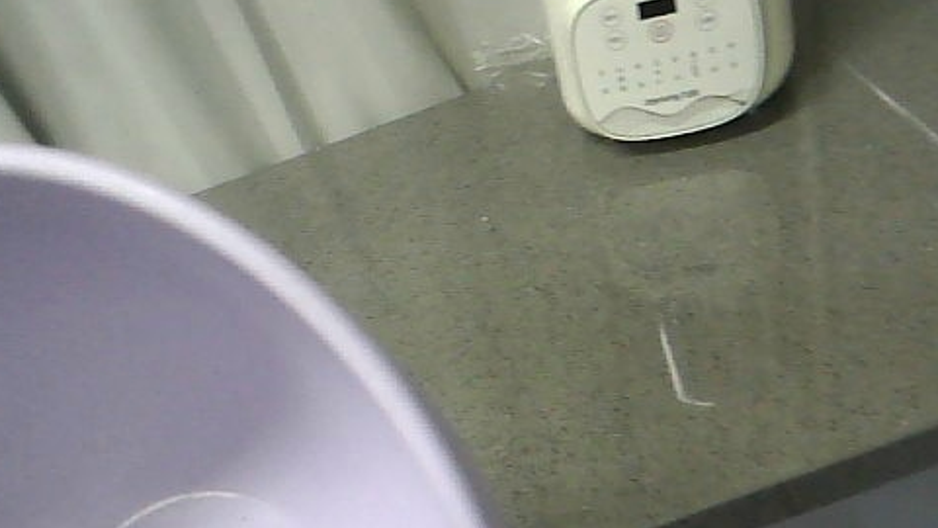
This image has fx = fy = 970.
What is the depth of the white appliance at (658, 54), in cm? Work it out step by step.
Real span ≈ 19.0 cm
Edge pixels: (554, 54), (790, 54)
Apparent span = 790 − 554 = 236 px
Distance from the camera = focal length × real span / apparent span = 970 × 19.0 / 236 = 78.1 cm
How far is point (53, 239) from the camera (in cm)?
13.6
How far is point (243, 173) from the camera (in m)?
1.035
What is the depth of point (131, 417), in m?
0.160
